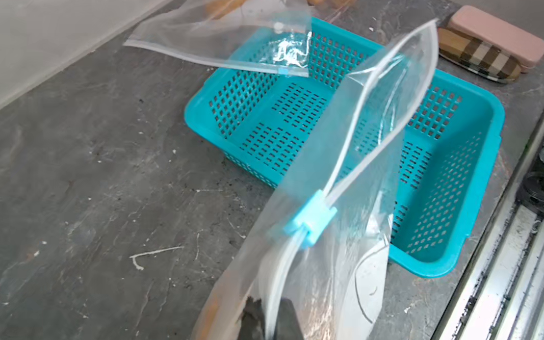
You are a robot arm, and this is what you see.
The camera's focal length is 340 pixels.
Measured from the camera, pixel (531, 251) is 18.1 inches away.
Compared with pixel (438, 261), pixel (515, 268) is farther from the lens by 4.1 inches.
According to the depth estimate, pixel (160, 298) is 17.2 inches from the camera.
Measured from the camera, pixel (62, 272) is 17.8 inches away.
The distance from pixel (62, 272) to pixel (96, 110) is 9.8 inches.
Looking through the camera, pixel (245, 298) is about 3.9 inches away.
